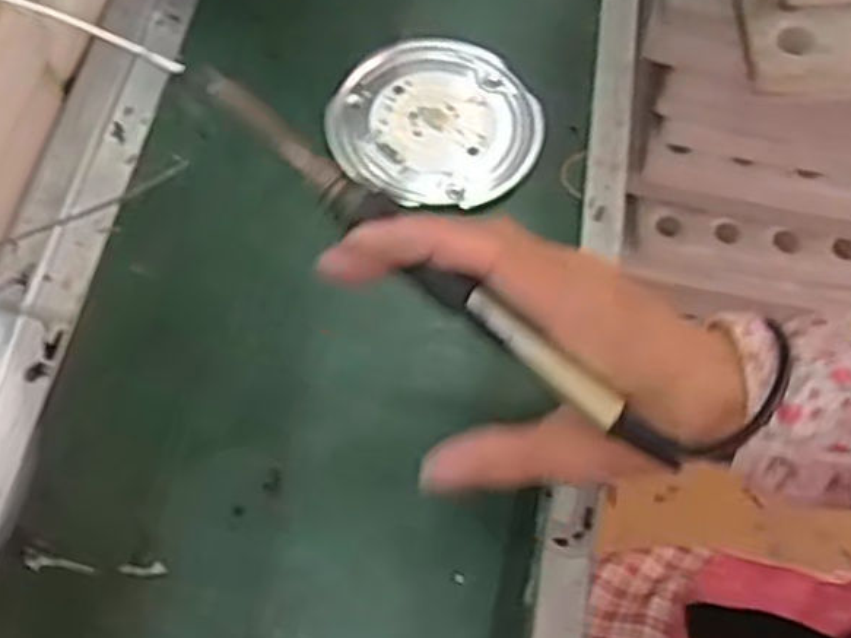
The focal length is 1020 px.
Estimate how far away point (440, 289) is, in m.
0.329
